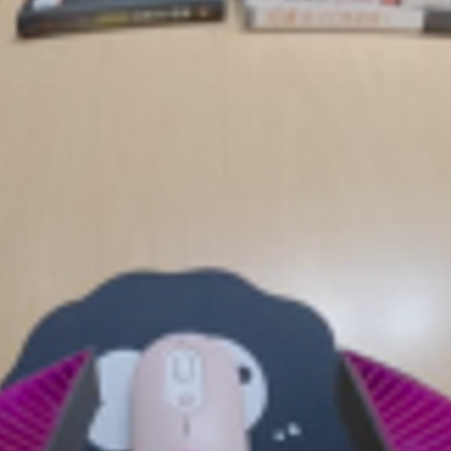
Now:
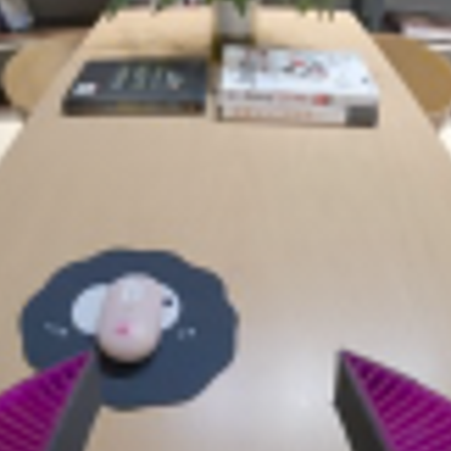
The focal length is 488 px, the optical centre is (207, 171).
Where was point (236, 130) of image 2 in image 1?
[277, 43]
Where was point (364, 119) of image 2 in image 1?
[445, 26]
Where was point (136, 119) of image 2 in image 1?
[126, 36]
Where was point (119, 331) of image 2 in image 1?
out of view
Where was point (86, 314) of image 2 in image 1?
[99, 413]
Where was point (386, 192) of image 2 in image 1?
out of view
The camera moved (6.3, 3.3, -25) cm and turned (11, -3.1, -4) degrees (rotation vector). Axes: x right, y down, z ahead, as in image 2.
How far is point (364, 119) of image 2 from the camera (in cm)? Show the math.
Same point in image 1: (445, 26)
Lens distortion: too large to triangulate
Estimated depth ≈ 77.6 cm
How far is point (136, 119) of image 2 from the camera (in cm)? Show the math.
Same point in image 1: (126, 36)
Lens distortion: too large to triangulate
Estimated depth ≈ 80.4 cm
